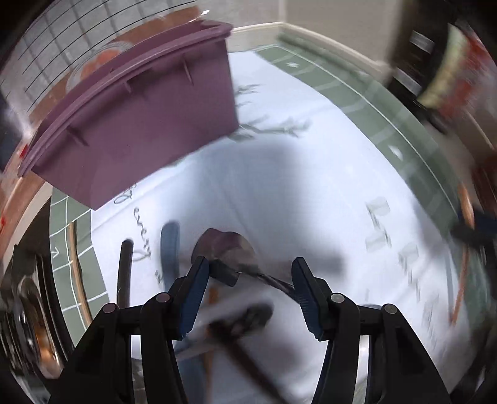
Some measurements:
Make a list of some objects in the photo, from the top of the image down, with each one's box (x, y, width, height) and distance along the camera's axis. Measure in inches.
1. white cloth: [91, 52, 381, 351], 5.4 in
2. wooden stick: [203, 286, 16, 117], 4.4 in

